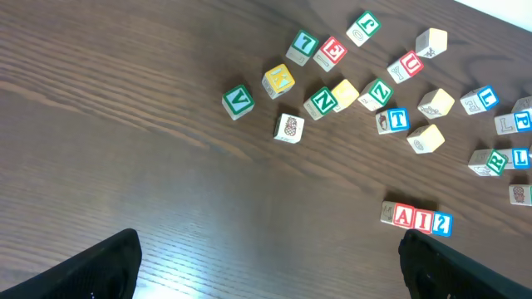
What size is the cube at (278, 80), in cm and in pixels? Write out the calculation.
True size: about 3.9 cm
Opposite edges: (265, 89), (290, 73)
Size in the image = sqrt((290 - 265)^2 + (89 - 73)^2) = 30 px
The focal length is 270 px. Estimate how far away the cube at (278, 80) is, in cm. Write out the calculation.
Distance = focal length * true size / size in the image = 270 * 3.9 / 30 = 35.1 cm
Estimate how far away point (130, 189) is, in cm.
33.1
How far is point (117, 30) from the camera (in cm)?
34.8
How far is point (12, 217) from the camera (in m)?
0.307
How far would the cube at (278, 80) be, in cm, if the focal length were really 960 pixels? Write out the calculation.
Distance = focal length * true size / size in the image = 960 * 3.9 / 30 = 124.8 cm
